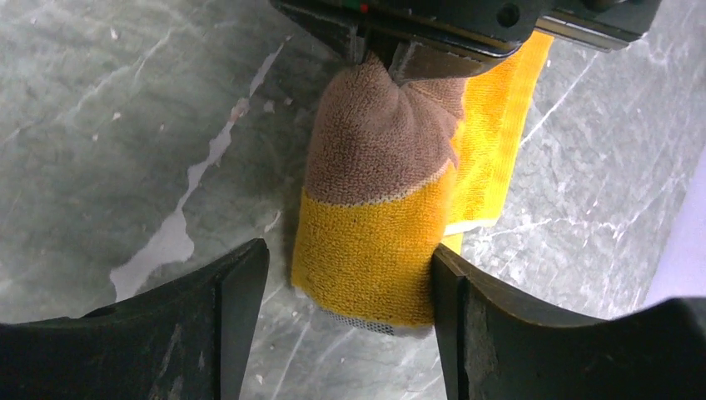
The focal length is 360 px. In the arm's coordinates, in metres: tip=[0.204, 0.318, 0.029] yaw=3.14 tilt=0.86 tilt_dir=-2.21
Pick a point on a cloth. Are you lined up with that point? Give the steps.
Cloth: pixel (415, 143)
Spot straight below the gripper: (345, 243)
Offset right in the image ~ 0.016 m
Offset up in the image ~ 0.041 m
Image right, in the arm's axes = (cos(yaw), sin(yaw)) = (cos(3.14), sin(3.14)) = (-1.000, 0.002)
Image up, in the arm's axes = (-sin(yaw), cos(yaw)) = (-0.002, -1.000)
Move = offset right * image right + offset up * image up = 0.016 * (-1.000, 0.002) + 0.041 * (-0.002, -1.000) = (-0.016, -0.041) m
Target = tip + move = (0.204, 0.318) + (-0.016, -0.041) = (0.188, 0.277) m
Distance to move = sqrt((-0.016)**2 + (-0.041)**2) = 0.044 m
Lined up (within 0.02 m)? 0.044 >= 0.02, so no
